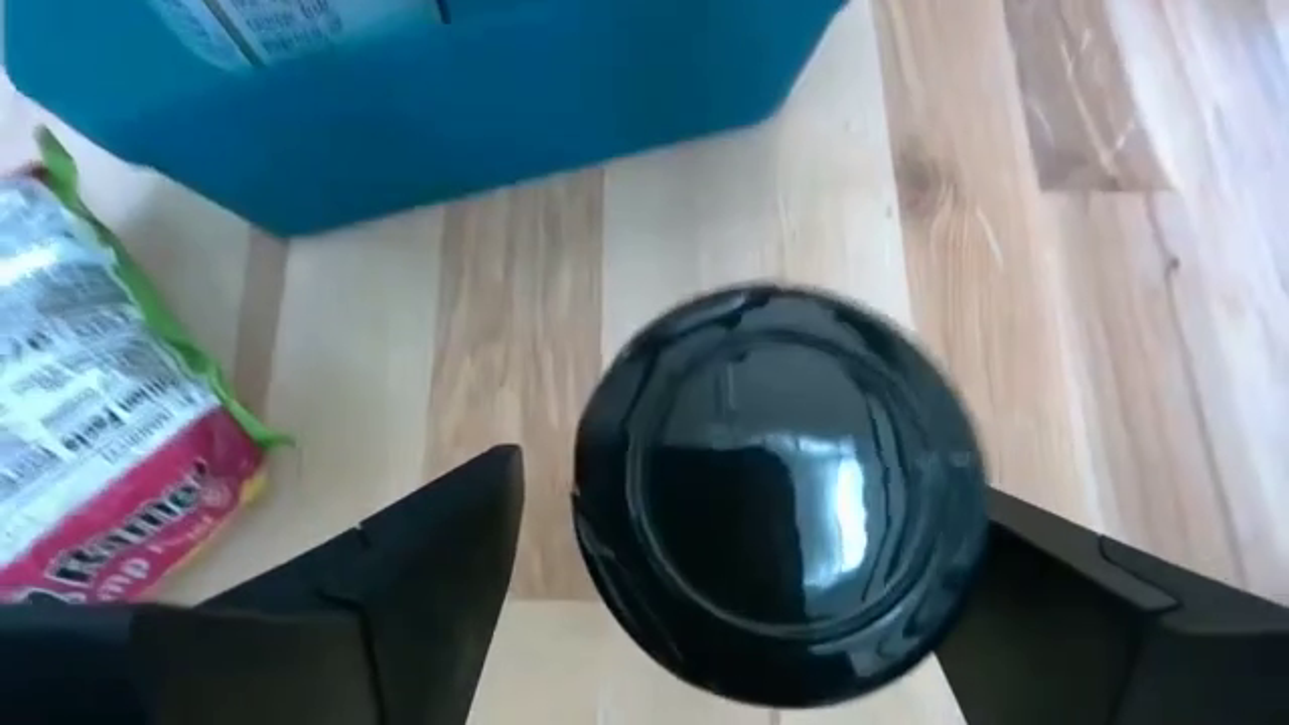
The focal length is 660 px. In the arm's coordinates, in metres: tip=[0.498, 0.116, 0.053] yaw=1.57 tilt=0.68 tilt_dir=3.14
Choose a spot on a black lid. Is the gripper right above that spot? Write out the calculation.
Black lid: pixel (780, 522)
Where the gripper would land: (708, 477)
Offset right in the image ~ 0.002 m
Offset up in the image ~ -0.011 m
Image right, in the arm's axes = (cos(yaw), sin(yaw)) = (cos(1.57), sin(1.57)) = (0.001, 1.000)
Image up, in the arm's axes = (-sin(yaw), cos(yaw)) = (-1.000, 0.001)
Move = offset right * image right + offset up * image up = 0.002 * (0.001, 1.000) + (-0.011) * (-1.000, 0.001) = (0.011, 0.002) m
Target = tip + move = (0.498, 0.116) + (0.011, 0.002) = (0.509, 0.118) m
Length of the move = sqrt(0.011**2 + 0.002**2) = 0.011 m
Lined up (within 0.02 m)? 0.011 < 0.02, so yes
